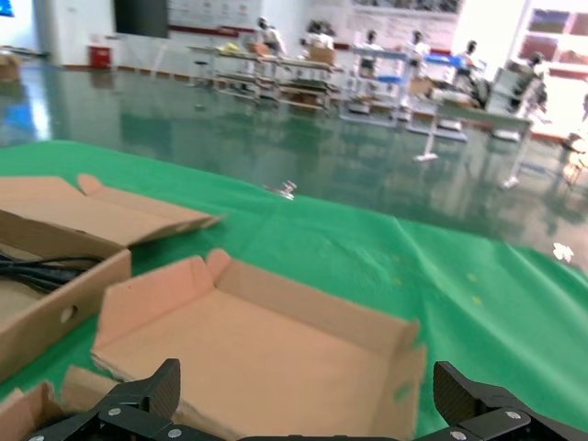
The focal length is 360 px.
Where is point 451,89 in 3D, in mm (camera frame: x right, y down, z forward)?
(1421, -1213, 3264)

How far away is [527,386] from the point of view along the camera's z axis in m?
0.357

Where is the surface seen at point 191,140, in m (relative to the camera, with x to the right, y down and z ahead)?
(-1.052, -0.830, 3.625)

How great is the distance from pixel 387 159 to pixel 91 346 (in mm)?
3418

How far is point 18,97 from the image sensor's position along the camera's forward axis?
439.9 cm

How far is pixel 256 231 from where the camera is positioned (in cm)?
58.5

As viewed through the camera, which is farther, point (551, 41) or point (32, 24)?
point (32, 24)

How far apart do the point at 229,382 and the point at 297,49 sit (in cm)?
597.4

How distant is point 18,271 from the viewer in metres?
0.406

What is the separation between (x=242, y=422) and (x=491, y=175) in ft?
11.911

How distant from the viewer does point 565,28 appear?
4220mm

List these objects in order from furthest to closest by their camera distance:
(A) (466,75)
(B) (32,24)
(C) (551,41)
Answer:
(B) (32,24) > (C) (551,41) > (A) (466,75)

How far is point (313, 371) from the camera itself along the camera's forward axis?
0.326 metres

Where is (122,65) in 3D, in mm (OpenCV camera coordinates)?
(-3035, -2746, 6249)

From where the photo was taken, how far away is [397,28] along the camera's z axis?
499.3 centimetres

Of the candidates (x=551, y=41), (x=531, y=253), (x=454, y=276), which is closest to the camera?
(x=454, y=276)

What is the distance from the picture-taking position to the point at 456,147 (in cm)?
400.8

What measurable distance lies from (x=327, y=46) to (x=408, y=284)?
5013 mm

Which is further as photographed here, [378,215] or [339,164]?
[339,164]

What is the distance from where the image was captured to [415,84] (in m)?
3.309

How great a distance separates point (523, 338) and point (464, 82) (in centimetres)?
417.8

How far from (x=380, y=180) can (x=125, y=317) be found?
9.420ft

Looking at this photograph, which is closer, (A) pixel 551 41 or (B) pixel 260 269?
(B) pixel 260 269
